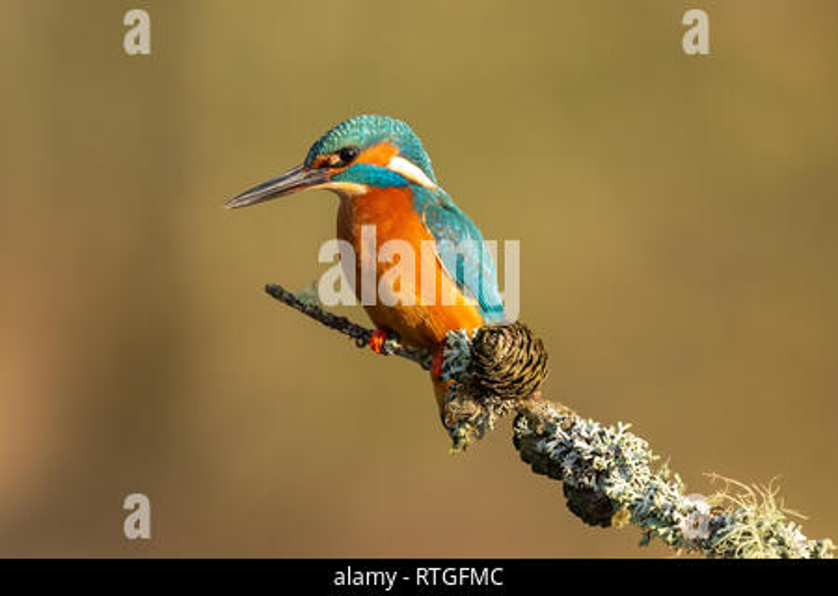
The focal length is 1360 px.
Which is the more faraway one, the pine cone at pixel 507,362 or the kingfisher at pixel 408,216? Reply in plain English. -> Comparing the kingfisher at pixel 408,216 and the pine cone at pixel 507,362, the more distant object is the kingfisher.
Planning a pinch grasp on the kingfisher at pixel 408,216: how wide is it? Reply in plain English. -> The real width of the kingfisher at pixel 408,216 is roughly 0.052 m.
The pine cone at pixel 507,362 — how wide is it in reality? Reply in plain English. -> For the pine cone at pixel 507,362, the width is 0.027 m.
